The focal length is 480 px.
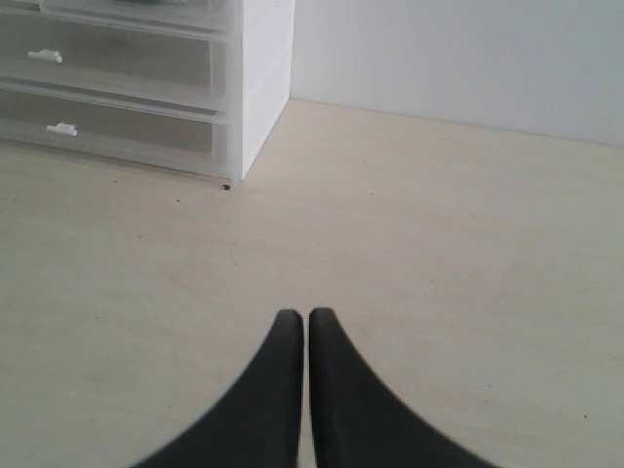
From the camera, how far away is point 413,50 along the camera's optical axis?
609 millimetres

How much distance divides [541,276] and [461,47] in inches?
12.36

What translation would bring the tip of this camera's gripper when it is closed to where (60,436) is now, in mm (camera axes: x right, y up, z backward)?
(-140, -93, -152)

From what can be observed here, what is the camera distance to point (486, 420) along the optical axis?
1.000 feet

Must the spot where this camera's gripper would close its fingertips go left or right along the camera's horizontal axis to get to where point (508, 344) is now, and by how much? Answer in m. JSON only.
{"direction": "right", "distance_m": 0.146}

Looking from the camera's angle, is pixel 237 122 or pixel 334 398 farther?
pixel 237 122

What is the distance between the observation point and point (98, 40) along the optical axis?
0.43m

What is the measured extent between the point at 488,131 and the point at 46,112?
21.18 inches

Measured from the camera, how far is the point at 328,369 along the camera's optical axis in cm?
8.7

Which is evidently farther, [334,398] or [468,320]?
[468,320]

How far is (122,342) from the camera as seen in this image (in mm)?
328

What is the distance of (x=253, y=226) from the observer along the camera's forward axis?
444mm

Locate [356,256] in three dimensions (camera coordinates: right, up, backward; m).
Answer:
(0.040, -0.037, -0.421)

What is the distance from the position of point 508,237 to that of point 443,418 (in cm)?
22.2

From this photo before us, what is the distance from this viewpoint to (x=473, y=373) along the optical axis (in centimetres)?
33.3

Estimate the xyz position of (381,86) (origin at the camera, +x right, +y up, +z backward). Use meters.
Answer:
(0.095, 0.171, -0.643)

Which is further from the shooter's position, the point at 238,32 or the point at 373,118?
the point at 373,118

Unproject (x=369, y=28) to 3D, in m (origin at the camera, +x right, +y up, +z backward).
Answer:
(0.073, 0.232, -0.603)

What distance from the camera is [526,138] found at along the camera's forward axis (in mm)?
653

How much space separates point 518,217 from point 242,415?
18.85 inches

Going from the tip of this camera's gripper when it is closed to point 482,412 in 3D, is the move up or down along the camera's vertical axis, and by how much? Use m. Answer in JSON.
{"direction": "down", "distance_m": 0.094}

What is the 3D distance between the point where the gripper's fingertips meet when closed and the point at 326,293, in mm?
264

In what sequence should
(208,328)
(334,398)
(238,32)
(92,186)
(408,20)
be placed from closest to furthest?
(334,398)
(208,328)
(238,32)
(92,186)
(408,20)

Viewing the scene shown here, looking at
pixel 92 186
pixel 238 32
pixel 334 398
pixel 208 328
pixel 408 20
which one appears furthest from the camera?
pixel 408 20

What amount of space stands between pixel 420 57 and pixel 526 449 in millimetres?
469

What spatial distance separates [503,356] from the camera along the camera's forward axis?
1.139 ft

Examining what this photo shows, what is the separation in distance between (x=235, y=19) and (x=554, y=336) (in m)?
0.36
